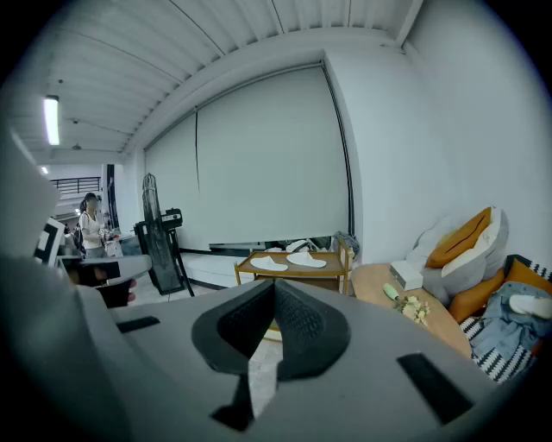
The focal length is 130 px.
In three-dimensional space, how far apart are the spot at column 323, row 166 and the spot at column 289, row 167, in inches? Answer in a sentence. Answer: The 3D distance between the spot at column 323, row 166 and the spot at column 289, row 167 comes to 12.8 inches.
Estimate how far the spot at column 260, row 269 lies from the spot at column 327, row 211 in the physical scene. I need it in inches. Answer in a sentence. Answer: The actual distance between the spot at column 327, row 211 and the spot at column 260, row 269 is close to 32.9 inches.
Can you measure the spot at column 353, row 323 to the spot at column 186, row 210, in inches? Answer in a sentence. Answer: The actual distance between the spot at column 353, row 323 and the spot at column 186, row 210 is close to 80.8 inches.
